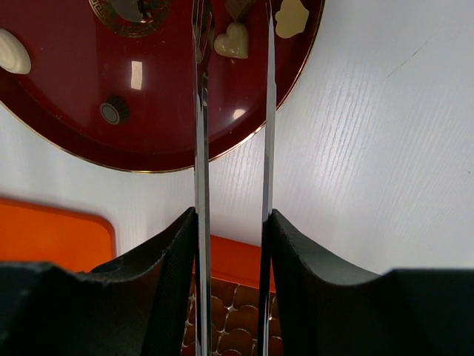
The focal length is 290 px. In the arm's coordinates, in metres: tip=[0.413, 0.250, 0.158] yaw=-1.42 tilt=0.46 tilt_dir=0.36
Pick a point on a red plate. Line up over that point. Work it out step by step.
Red plate: at (84, 63)
Going straight down, the gripper lands at: (250, 137)
Offset right in the picture ≈ -0.148 m
Offset up in the picture ≈ 0.064 m
Picture right, in the arm's axes = (cos(yaw), sin(yaw)) = (cos(-1.42), sin(-1.42)) = (0.150, -0.989)
Picture up, in the arm's axes = (-sin(yaw), cos(yaw)) = (0.989, 0.150)
Move = offset right × picture right + offset up × picture up = -0.148 × (0.150, -0.989) + 0.064 × (0.989, 0.150) = (0.041, 0.156) m
Target = tip + move = (0.413, 0.250) + (0.041, 0.156) = (0.454, 0.406) m
Distance to move = √(0.041² + 0.156²) = 0.161 m
Lined up before moving (within 0.02 m)? 0.161 ≥ 0.02, so no
